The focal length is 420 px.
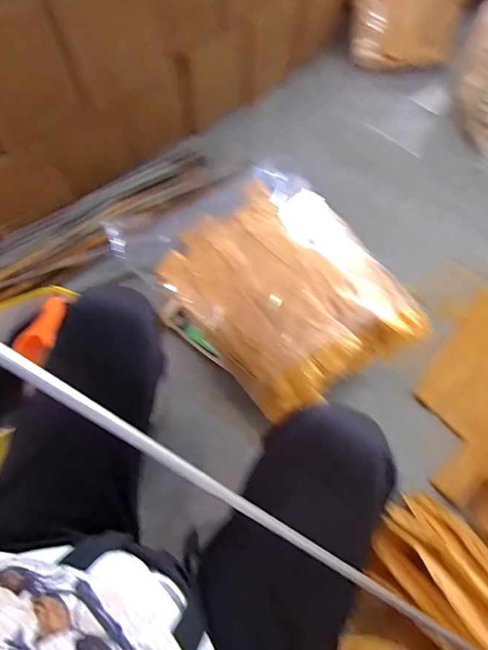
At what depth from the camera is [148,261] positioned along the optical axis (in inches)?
37.69

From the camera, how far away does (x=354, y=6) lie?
3.687 ft

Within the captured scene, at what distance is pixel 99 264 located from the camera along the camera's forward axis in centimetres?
94.8

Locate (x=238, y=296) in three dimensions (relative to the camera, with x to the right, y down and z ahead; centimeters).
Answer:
(-1.0, -4.8, 68.9)

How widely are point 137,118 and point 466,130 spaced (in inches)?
32.87

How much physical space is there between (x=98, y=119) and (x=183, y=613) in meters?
0.93

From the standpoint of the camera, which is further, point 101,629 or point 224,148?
point 224,148

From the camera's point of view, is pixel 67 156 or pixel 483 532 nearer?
pixel 483 532

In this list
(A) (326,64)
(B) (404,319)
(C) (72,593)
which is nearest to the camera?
(C) (72,593)

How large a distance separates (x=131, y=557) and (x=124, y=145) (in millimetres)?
929

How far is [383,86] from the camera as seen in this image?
131.8cm

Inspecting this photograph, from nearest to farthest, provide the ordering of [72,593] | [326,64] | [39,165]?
[72,593] → [39,165] → [326,64]

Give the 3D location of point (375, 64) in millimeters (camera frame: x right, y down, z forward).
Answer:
(390, -778, 1223)

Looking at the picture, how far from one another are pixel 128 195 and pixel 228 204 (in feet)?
0.78

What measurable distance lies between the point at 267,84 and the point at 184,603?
3.934 feet

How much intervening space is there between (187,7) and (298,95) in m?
0.47

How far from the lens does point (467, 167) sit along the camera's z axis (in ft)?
3.47

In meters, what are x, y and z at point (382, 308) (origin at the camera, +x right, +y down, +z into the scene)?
(0.218, -0.027, 0.670)

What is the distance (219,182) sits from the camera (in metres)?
0.98

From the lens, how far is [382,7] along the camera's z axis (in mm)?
1138

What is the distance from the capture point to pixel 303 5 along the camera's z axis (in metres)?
1.05

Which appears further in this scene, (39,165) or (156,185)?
(156,185)

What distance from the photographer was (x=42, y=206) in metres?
0.99
